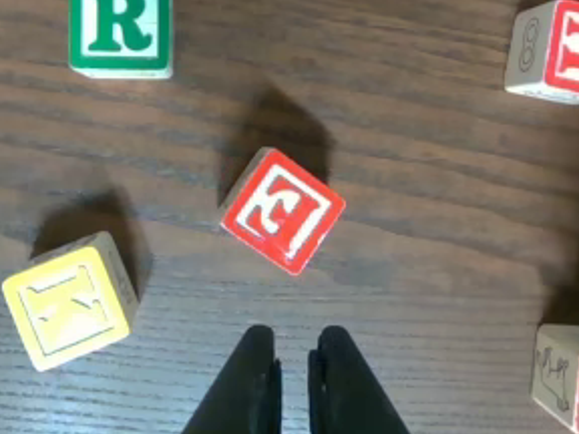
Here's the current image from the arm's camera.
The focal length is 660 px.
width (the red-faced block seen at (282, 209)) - 1.2 inches.
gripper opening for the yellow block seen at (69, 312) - 1.3 inches.
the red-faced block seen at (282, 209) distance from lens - 8.0 inches.
